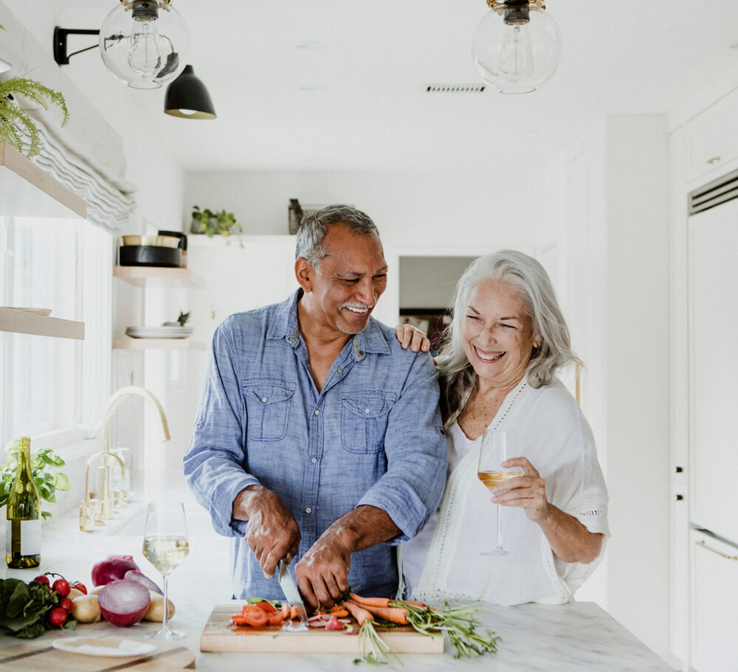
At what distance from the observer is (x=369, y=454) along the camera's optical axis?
5.77 feet

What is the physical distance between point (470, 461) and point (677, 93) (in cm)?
285

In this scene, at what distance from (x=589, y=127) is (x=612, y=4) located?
168 centimetres

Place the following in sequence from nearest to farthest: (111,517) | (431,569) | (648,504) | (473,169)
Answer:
(431,569), (111,517), (648,504), (473,169)

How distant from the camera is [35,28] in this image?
99.8 inches

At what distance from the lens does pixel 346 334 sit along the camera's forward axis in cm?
185

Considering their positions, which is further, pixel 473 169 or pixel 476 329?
pixel 473 169

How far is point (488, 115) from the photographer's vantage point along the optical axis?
4.32 meters

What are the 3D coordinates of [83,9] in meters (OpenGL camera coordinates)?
(-1.04, 1.18, -2.87)

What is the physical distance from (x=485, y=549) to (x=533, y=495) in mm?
243

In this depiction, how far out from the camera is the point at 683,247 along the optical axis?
159 inches

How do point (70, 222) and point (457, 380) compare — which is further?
point (70, 222)

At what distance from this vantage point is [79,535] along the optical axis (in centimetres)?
256

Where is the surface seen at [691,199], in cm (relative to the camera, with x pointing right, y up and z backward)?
(162, 69, -397)

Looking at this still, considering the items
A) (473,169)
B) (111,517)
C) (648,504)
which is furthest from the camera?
(473,169)

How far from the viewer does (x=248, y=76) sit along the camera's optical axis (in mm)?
3670

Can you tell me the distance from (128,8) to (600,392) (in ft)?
11.2

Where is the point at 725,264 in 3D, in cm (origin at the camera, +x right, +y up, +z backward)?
(160, 32, -354)

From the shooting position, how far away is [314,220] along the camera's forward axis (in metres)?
1.82

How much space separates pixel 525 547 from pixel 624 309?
2749mm

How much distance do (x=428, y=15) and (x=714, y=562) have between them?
2717 millimetres

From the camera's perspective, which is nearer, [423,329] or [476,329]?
[476,329]

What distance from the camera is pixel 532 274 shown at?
70.7 inches
